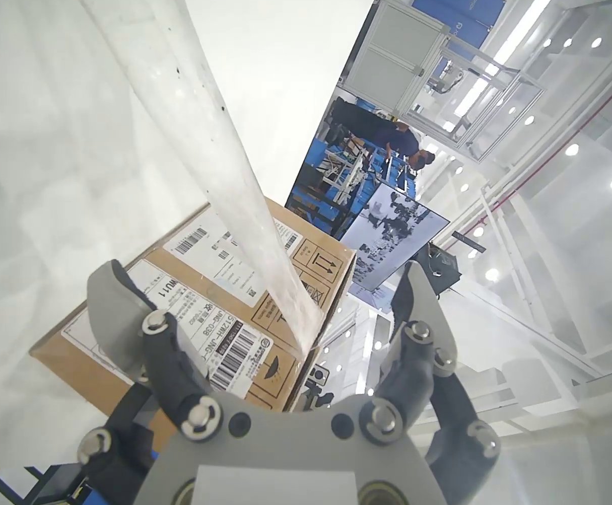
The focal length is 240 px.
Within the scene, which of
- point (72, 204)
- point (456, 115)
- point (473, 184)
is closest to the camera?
point (72, 204)

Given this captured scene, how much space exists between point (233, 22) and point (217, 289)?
0.18 m

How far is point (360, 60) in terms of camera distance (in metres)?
2.77

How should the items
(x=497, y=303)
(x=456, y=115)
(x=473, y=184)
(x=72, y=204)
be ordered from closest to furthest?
(x=72, y=204)
(x=456, y=115)
(x=497, y=303)
(x=473, y=184)

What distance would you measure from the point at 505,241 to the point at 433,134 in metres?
2.78

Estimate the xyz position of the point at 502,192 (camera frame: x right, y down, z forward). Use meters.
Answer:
(3.778, -1.159, 4.649)

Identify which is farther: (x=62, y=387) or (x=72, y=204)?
(x=62, y=387)

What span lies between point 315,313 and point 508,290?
5.53 m

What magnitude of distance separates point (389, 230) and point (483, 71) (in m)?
2.20

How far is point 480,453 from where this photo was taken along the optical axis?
60 mm

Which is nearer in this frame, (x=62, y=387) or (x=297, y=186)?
(x=62, y=387)

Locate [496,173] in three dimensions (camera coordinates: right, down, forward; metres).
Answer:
(3.735, -1.546, 4.738)

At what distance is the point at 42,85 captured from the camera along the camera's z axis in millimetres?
74

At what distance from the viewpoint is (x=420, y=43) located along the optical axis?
8.115ft

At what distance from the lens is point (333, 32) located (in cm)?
28.2

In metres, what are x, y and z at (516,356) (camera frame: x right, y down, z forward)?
(3.552, 1.752, 3.995)

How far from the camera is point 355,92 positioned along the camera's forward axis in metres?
3.02

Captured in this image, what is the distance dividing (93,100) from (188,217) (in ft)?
0.43

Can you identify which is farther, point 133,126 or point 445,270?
point 445,270

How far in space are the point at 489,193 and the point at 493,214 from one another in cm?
44.3

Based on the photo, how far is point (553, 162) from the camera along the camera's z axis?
4.15 meters

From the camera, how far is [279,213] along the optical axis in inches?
10.63

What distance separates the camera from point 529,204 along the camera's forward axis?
451.1cm
